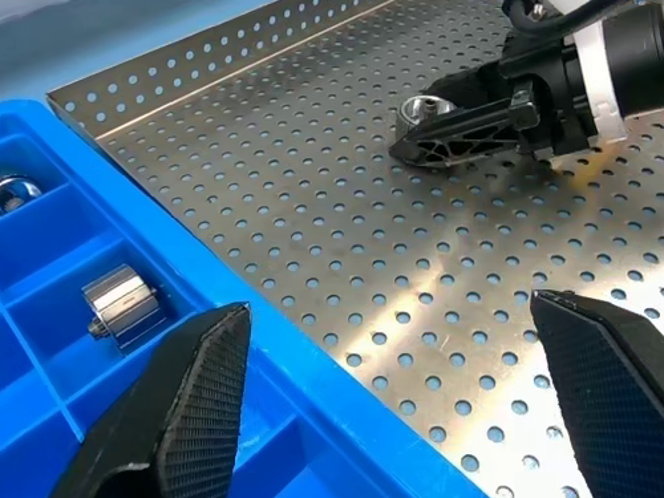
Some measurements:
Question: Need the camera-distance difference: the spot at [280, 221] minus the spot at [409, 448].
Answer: 0.154 meters

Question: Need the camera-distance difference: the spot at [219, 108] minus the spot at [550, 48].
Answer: 0.131 meters

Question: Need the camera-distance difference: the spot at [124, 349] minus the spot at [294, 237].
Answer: -0.063 meters

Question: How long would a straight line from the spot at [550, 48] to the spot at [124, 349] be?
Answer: 0.238 meters

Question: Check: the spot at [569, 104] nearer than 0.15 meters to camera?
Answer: No

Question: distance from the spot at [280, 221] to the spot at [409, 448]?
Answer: 0.176 meters

